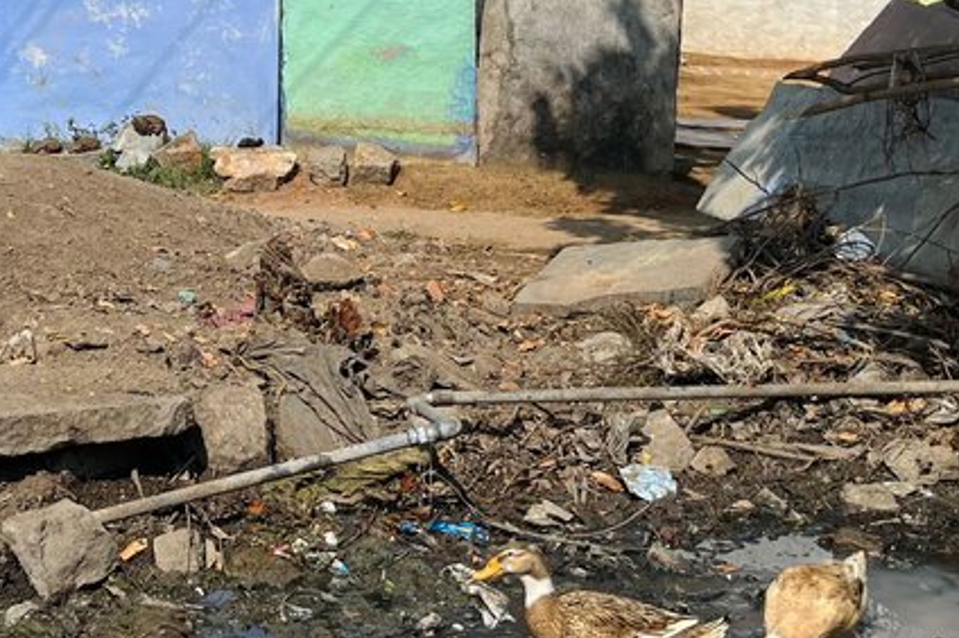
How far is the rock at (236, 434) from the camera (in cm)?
652.7
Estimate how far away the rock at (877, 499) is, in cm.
691.8
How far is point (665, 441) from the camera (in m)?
7.09
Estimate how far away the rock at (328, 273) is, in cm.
807.0
